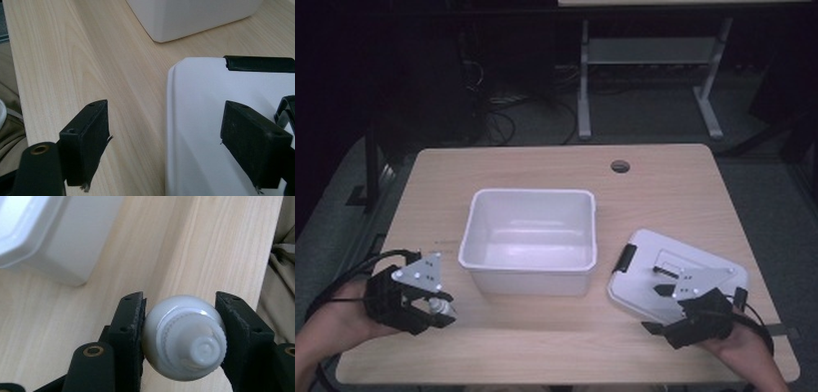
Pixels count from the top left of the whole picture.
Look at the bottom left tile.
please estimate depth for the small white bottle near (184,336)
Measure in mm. roughly 78 mm
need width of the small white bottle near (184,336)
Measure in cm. roughly 2.9 cm
